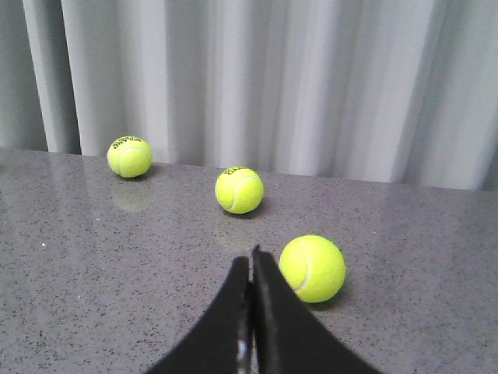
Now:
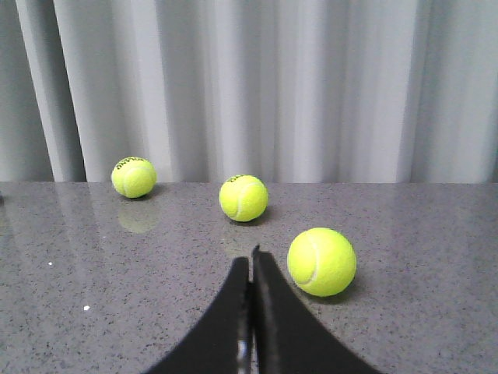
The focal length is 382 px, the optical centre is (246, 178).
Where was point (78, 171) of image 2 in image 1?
[73, 143]
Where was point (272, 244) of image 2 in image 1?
[264, 240]
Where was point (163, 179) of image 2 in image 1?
[159, 159]
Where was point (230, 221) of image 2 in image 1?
[224, 212]
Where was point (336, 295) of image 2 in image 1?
[323, 302]
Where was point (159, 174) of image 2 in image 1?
[156, 153]
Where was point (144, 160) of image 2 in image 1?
[141, 141]
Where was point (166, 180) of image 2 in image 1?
[162, 160]
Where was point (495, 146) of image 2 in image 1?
[490, 155]
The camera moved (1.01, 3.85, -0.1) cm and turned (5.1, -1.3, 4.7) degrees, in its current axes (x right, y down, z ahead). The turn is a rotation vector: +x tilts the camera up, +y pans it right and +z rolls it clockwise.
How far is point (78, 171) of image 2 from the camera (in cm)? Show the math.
Same point in image 1: (73, 143)
Lens distortion: small
Corrected for the turn = (73, 143) rotated by (-5.1, 1.3, -4.7) degrees = (83, 191)
Parallax in y = 191 − 171 = 20 px
Pixels from centre = 191 − 178 = 13 px
Depth = (focal length × move down − pixels from centre × move ahead) ÷ parallax = (382 × 3.85 − 13 × (-0.1)) ÷ 20 = (1470.7 − (-1.3)) ÷ 20 = 1472 ÷ 20 = 73.6 cm
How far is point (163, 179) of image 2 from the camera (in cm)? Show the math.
Same point in image 1: (159, 159)
Lens distortion: small
Corrected for the turn = (159, 159) rotated by (-5.1, 1.3, -4.7) degrees = (168, 200)
Parallax in y = 200 − 179 = 21 px
Pixels from centre = 200 − 178 = 22 px
Depth = (focal length × move down − pixels from centre × move ahead) ÷ parallax = (382 × 3.85 − 22 × (-0.1)) ÷ 21 = (1470.7 − (-2.2)) ÷ 21 = 1472.9 ÷ 21 = 70.1 cm
